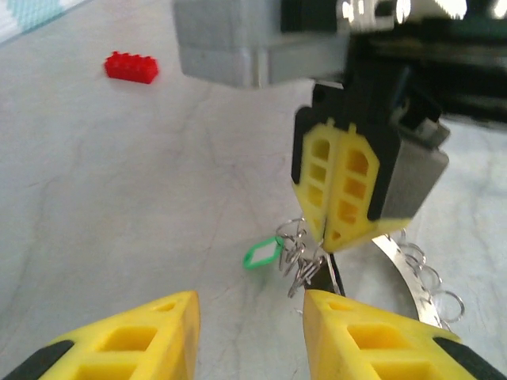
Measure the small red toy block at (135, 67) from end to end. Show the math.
True span ~ 6.9 cm
Edge pixels: (105, 63), (158, 71)
Span in the image = sqrt((158 - 105)**2 + (71 - 63)**2) = 54 px
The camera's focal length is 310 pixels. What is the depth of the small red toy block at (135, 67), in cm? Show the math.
Depth = focal length * true span / span in the image = 310 * 6.9 / 54 = 39.6 cm
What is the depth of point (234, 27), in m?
0.071
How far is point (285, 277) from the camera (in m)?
0.254
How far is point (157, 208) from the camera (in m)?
0.293
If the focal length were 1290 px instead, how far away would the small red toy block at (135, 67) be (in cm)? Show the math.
Depth = focal length * true span / span in the image = 1290 * 6.9 / 54 = 164.8 cm
